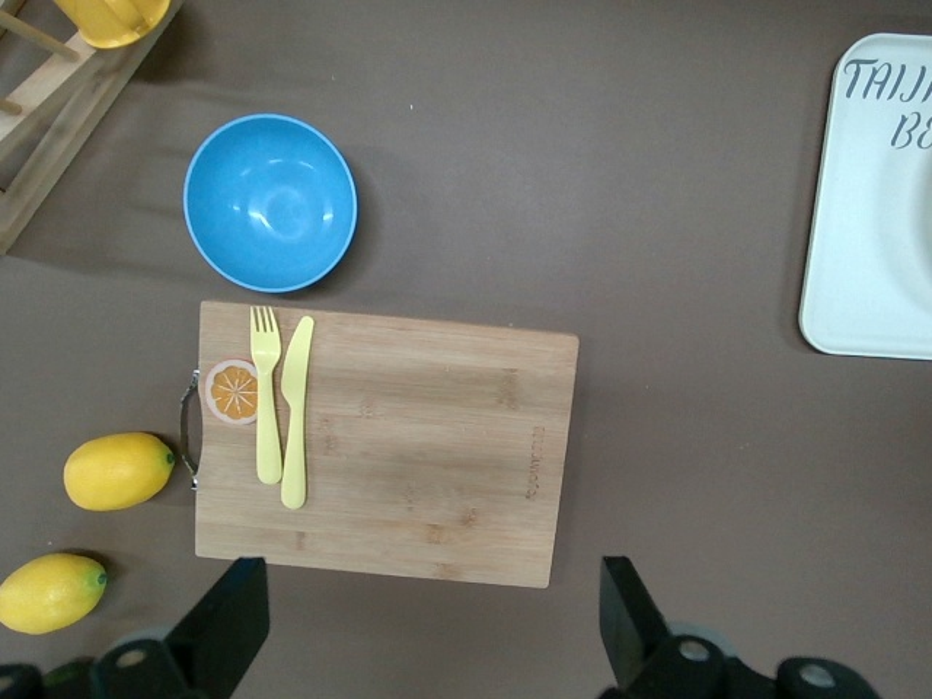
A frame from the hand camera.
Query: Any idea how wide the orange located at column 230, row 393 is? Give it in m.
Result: 0.045 m
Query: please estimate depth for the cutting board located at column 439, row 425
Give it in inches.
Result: 19.6 in
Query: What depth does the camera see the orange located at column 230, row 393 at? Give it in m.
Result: 0.488 m
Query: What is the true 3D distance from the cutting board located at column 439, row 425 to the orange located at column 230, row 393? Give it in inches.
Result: 7.2 in
